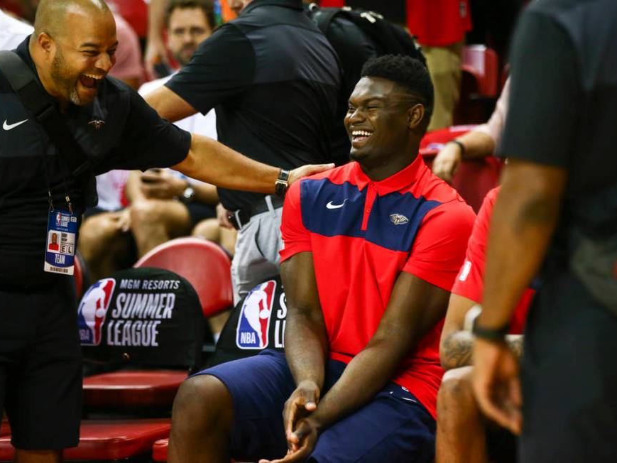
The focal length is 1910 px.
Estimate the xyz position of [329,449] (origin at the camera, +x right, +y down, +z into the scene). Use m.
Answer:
(0.06, 0.64, 5.63)

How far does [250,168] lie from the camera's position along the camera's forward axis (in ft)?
22.9

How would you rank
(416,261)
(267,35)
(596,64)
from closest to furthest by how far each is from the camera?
(596,64), (416,261), (267,35)

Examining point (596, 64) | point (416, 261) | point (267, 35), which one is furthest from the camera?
point (267, 35)

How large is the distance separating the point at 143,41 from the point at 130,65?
9.10ft

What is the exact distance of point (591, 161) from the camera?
3.13 meters

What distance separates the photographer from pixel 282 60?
7582 millimetres

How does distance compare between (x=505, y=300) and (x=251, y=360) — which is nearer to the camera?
(x=505, y=300)

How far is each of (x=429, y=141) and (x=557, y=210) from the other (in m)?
6.02

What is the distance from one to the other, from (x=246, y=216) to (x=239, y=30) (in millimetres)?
786

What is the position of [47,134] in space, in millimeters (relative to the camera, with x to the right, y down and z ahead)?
(-824, -306, 6052)

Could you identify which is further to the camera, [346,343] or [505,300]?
[346,343]

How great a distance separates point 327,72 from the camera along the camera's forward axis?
25.9 ft

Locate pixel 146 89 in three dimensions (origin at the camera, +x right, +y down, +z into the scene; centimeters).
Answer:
(-98, -85, 1155)

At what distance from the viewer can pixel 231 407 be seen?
5934mm

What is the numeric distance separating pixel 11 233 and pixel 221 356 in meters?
1.41

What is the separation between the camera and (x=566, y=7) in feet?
10.2

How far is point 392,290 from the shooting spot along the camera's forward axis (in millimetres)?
6191

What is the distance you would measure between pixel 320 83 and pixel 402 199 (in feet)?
4.77

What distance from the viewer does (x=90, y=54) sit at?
19.9 feet

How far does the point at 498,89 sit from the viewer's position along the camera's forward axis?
42.6 ft

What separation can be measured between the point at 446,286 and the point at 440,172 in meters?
2.05
